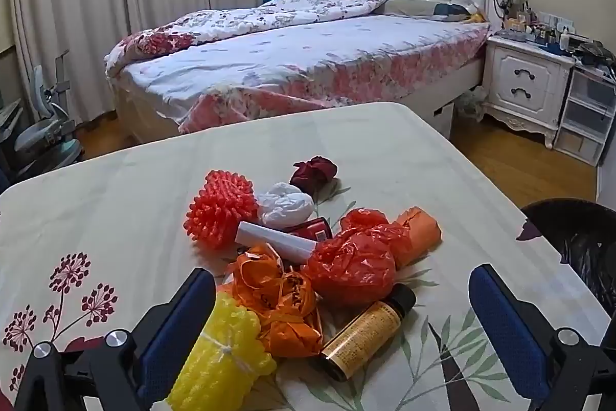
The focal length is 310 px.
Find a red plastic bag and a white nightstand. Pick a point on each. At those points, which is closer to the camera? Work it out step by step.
Red plastic bag: pixel (351, 268), depth ≈ 17.3 cm
White nightstand: pixel (525, 79), depth ≈ 148.2 cm
Compare the depths: 17.3 < 148.2
Answer: red plastic bag
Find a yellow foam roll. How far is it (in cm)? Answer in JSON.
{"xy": [224, 365], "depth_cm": 12.5}
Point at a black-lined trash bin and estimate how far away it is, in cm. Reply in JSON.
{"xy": [576, 227], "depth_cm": 36.8}
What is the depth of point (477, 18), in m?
1.71
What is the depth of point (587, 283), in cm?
33.4
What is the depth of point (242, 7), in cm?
272.2
